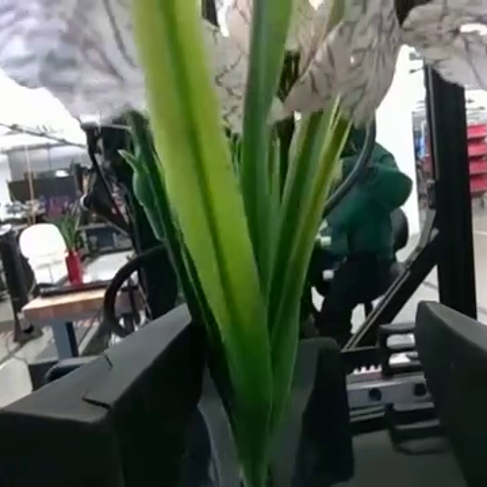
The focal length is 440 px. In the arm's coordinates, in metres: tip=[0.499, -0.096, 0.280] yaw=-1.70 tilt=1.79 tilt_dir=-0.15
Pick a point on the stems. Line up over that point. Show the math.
Stems: at (246, 271)
Where the gripper would land: (318, 323)
Offset right in the picture ≈ -0.014 m
Offset up in the picture ≈ -0.019 m (as if seen from straight overhead; perspective puts the point's pixel above the landing spot)
Picture right, in the arm's axes = (cos(yaw), sin(yaw)) = (cos(-1.70), sin(-1.70)) = (-0.129, -0.992)
Picture up, in the arm's axes = (-sin(yaw), cos(yaw)) = (0.992, -0.129)
Move = offset right × picture right + offset up × picture up = -0.014 × (-0.129, -0.992) + (-0.019) × (0.992, -0.129) = (-0.017, 0.016) m
Target = tip + move = (0.499, -0.096) + (-0.017, 0.016) = (0.482, -0.080) m
Length of the move = √((-0.017)² + 0.016²) = 0.023 m
Already lined up (within 0.02 m)? 0.023 ≥ 0.02, so no
